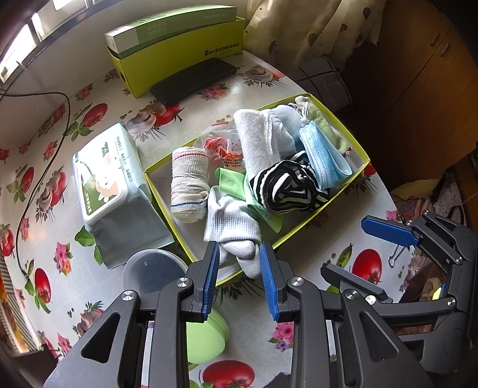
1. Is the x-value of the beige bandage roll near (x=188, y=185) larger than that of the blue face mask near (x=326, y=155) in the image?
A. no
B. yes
A
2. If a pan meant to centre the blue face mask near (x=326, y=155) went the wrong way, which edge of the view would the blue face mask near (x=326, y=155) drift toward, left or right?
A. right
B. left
A
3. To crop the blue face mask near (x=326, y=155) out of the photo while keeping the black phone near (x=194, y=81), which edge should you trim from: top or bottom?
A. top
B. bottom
B
